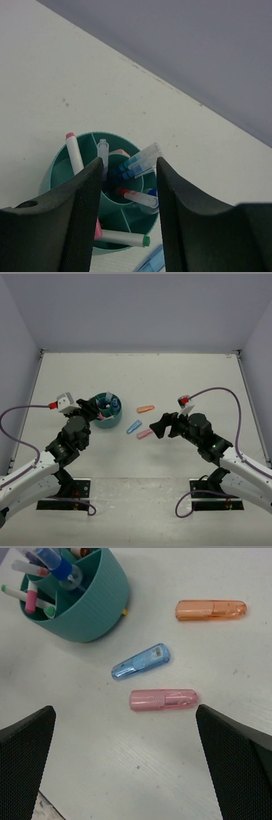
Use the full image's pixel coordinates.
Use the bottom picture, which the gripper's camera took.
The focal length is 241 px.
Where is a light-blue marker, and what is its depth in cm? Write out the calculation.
Pixel: (141, 661)
Opposite edges: (112, 674), (168, 650)
Span in pixels = sqrt((168 - 112)^2 + (674 - 650)^2) = 61 px
Real span ≈ 8.5 cm
Depth = focal length * real span / span in pixels = 241 * 8.5 / 61 = 33.6 cm
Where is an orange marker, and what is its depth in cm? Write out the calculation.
Pixel: (210, 609)
Opposite edges: (175, 610), (246, 610)
Span in pixels = 246 - 175 = 71 px
Real span ≈ 8.5 cm
Depth = focal length * real span / span in pixels = 241 * 8.5 / 71 = 28.9 cm
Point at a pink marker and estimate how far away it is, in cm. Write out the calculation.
Pixel: (163, 699)
Opposite edges: (129, 700), (198, 698)
Span in pixels = sqrt((198 - 129)^2 + (700 - 698)^2) = 69 px
Real span ≈ 8.5 cm
Depth = focal length * real span / span in pixels = 241 * 8.5 / 69 = 29.7 cm
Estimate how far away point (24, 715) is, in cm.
41.1
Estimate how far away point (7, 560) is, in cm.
60.6
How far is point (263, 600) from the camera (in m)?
0.279
